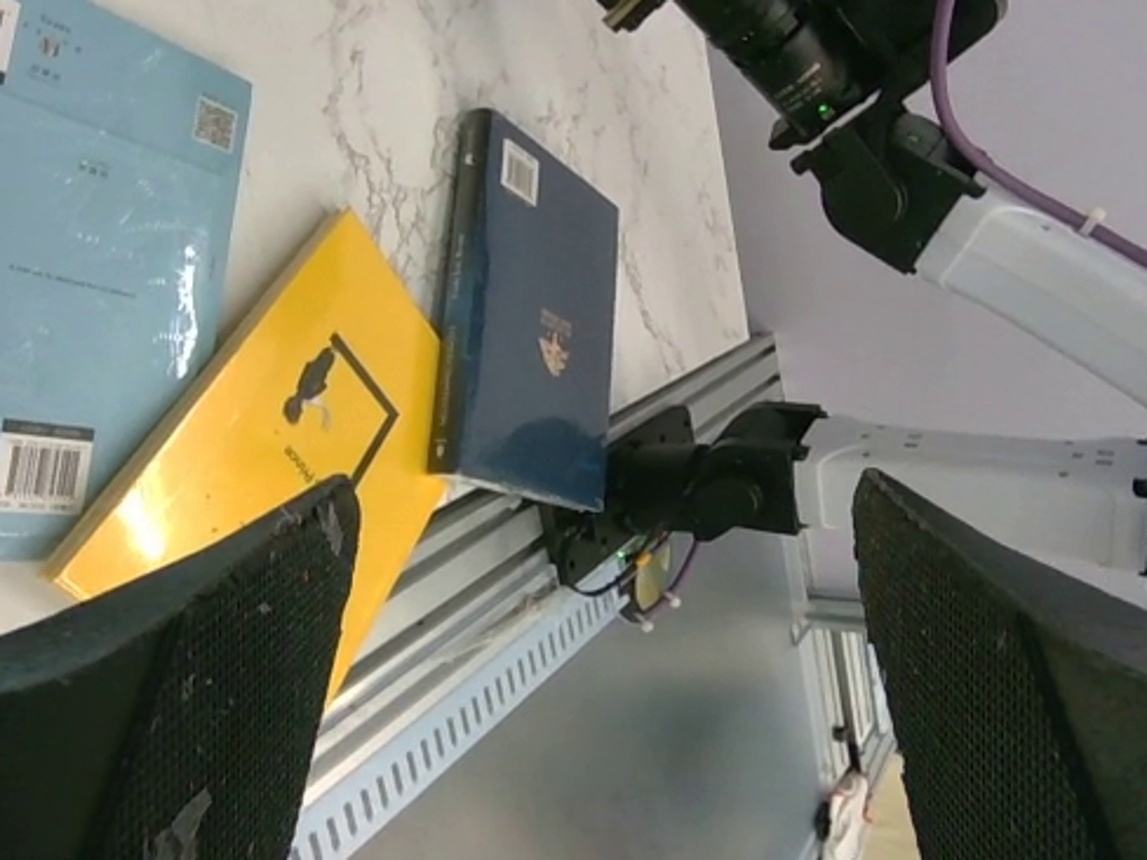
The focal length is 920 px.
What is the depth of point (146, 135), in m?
0.37
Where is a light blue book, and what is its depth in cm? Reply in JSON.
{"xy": [45, 156], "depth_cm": 34.0}
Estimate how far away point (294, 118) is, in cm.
45.1
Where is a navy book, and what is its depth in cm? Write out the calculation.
Pixel: (532, 261)
Opposite edges: (516, 493), (537, 143)
Size in pixels = sqrt((537 - 516)^2 + (493 - 143)^2) = 351 px
Real size ≈ 21.8 cm
Depth = focal length * real size / size in pixels = 920 * 21.8 / 351 = 57.1 cm
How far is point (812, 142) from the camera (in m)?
0.49
